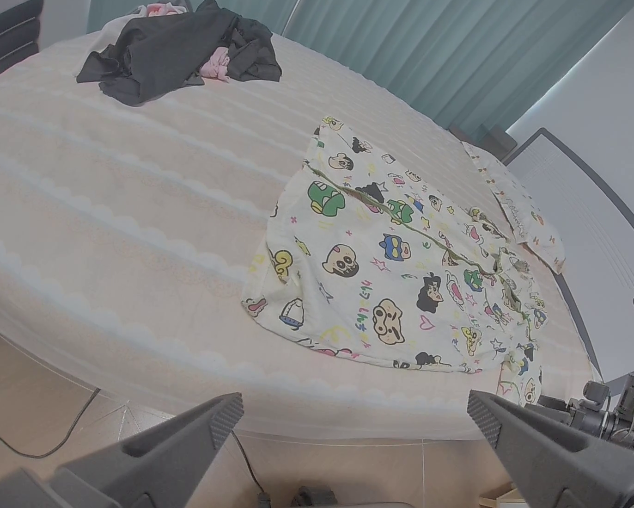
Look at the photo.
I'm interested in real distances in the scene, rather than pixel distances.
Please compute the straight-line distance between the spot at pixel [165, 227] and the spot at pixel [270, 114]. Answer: 30.8 cm.
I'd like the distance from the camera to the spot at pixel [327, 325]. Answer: 20.5 cm.
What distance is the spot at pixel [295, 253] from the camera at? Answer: 22.1 cm.
